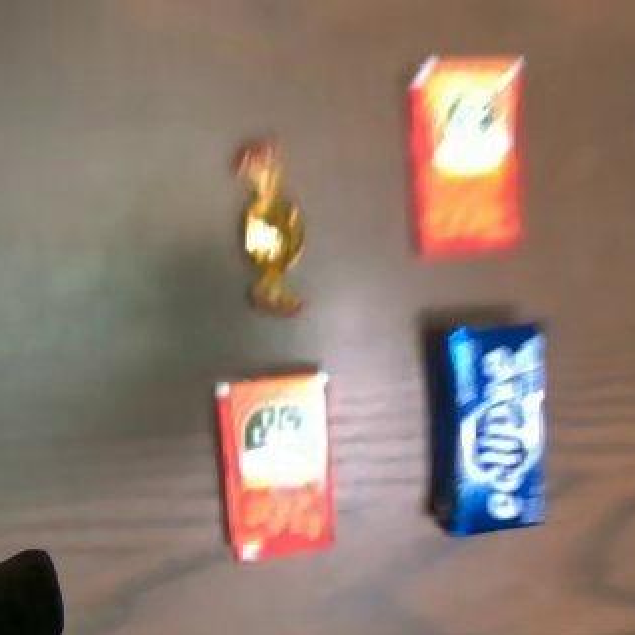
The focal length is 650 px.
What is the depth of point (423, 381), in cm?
24.9
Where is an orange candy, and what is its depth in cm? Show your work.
Position in the image: (275, 462)
Endpoints: (270, 376), (281, 556)
Span in the image = sqrt((281 - 270)**2 + (556 - 376)**2) = 180 px
Physical span ~ 6.5 cm
Distance = focal length * physical span / span in the image = 650 * 6.5 / 180 = 23.5 cm
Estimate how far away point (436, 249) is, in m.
0.245
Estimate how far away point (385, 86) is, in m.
0.234
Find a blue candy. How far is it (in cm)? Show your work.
Position in the image: (490, 423)
Endpoints: (428, 424), (546, 421)
Span in the image = sqrt((546 - 428)**2 + (424 - 421)**2) = 118 px
Physical span ~ 4.3 cm
Distance = focal length * physical span / span in the image = 650 * 4.3 / 118 = 23.7 cm
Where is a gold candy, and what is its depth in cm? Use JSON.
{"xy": [267, 229], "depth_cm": 22.3}
